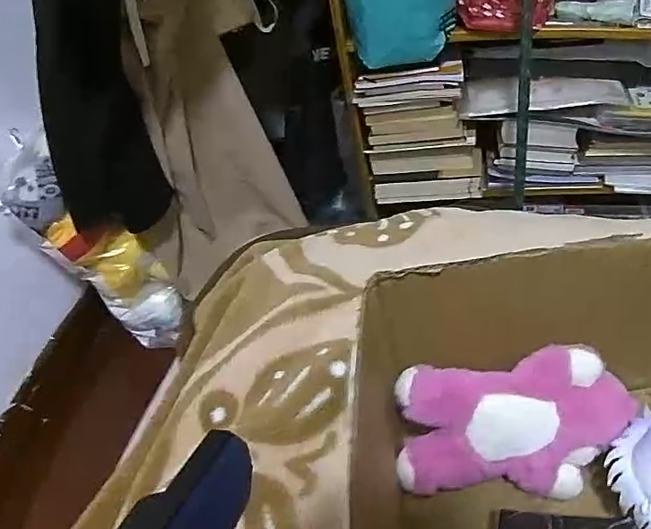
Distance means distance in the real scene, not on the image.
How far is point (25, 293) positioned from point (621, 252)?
3.502 ft

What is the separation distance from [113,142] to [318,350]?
62.1 cm

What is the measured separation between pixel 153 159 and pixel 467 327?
0.78 meters

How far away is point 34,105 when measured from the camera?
3.053ft

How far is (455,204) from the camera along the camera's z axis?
1064 mm

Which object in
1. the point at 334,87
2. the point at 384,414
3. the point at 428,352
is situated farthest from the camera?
the point at 334,87

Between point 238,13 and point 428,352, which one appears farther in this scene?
point 238,13

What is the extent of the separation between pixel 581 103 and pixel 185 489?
99.4 cm

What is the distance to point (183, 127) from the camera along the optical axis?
3.066 ft

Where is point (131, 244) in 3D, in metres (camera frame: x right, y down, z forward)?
(-0.357, -0.037, 0.966)

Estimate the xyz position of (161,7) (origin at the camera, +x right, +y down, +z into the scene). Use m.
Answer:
(-0.281, -0.398, 0.790)

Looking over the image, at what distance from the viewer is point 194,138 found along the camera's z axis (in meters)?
0.96

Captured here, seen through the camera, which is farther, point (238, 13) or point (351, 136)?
point (351, 136)

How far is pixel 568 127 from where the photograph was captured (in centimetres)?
93.5

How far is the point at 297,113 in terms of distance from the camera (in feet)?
3.50

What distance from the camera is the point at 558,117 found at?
0.93 meters

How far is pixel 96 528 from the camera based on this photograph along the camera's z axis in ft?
1.14

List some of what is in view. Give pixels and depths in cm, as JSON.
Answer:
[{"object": "floor", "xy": [61, 414], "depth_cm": 104.3}, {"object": "cluttered wooden shelf", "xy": [520, 28], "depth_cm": 76.3}]
